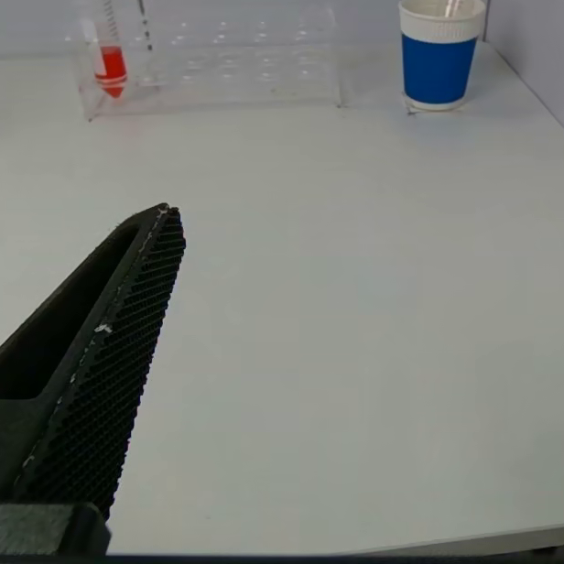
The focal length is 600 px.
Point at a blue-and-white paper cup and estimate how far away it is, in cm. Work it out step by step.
Location: (441, 36)
Endpoints: (402, 51), (473, 51)
Span in the image = 473 − 402 = 71 px
Real span ≈ 6.3 cm
Distance from the camera = focal length × real span / span in the image = 600 × 6.3 / 71 = 53.2 cm
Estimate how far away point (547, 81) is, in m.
0.56
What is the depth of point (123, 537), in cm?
24.2
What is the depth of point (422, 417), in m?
0.29
